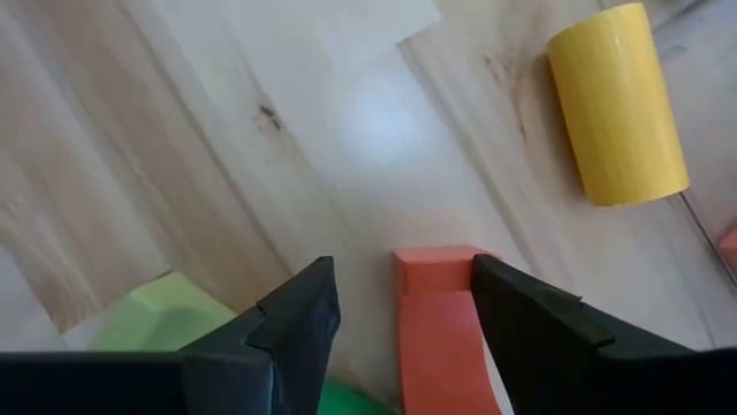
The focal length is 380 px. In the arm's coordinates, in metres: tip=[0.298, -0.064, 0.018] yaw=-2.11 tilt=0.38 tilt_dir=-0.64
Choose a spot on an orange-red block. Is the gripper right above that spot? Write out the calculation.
Orange-red block: at (443, 327)
Where the gripper would land: (411, 273)
Offset right in the picture: about 0.012 m
Offset up in the picture: about -0.018 m
Picture right, in the arm's axes = (cos(yaw), sin(yaw)) = (cos(-2.11), sin(-2.11)) = (-0.513, -0.858)
Picture up, in the arm's axes = (-sin(yaw), cos(yaw)) = (0.858, -0.513)
Move = offset right * picture right + offset up * picture up = 0.012 * (-0.513, -0.858) + (-0.018) * (0.858, -0.513) = (-0.022, -0.001) m
New position = tip + move = (0.298, -0.064) + (-0.022, -0.001) = (0.276, -0.065) m
Length of the move = sqrt((-0.022)^2 + (-0.001)^2) = 0.022 m
Lined up (within 0.02 m)? 0.022 >= 0.02, so no
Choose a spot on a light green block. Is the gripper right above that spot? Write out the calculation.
Light green block: at (162, 315)
Where the gripper would land: (411, 273)
Offset right in the picture: about -0.071 m
Offset up in the picture: about -0.012 m
Picture right, in the arm's axes = (cos(yaw), sin(yaw)) = (cos(-2.11), sin(-2.11)) = (-0.513, -0.858)
Picture up, in the arm's axes = (-sin(yaw), cos(yaw)) = (0.858, -0.513)
Move = offset right * picture right + offset up * picture up = -0.071 * (-0.513, -0.858) + (-0.012) * (0.858, -0.513) = (0.026, 0.067) m
New position = tip + move = (0.298, -0.064) + (0.026, 0.067) = (0.324, 0.003) m
Length of the move = sqrt(0.026^2 + 0.067^2) = 0.072 m
Lined up (within 0.02 m)? 0.072 >= 0.02, so no
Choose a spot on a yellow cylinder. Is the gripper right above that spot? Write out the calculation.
Yellow cylinder: at (616, 104)
Where the gripper would land: (411, 273)
Offset right in the picture: about 0.064 m
Offset up in the picture: about 0.051 m
Picture right, in the arm's axes = (cos(yaw), sin(yaw)) = (cos(-2.11), sin(-2.11)) = (-0.513, -0.858)
Picture up, in the arm's axes = (-sin(yaw), cos(yaw)) = (0.858, -0.513)
Move = offset right * picture right + offset up * picture up = 0.064 * (-0.513, -0.858) + 0.051 * (0.858, -0.513) = (0.011, -0.081) m
New position = tip + move = (0.298, -0.064) + (0.011, -0.081) = (0.309, -0.145) m
Length of the move = sqrt(0.011^2 + (-0.081)^2) = 0.082 m
Lined up (within 0.02 m)? 0.082 >= 0.02, so no
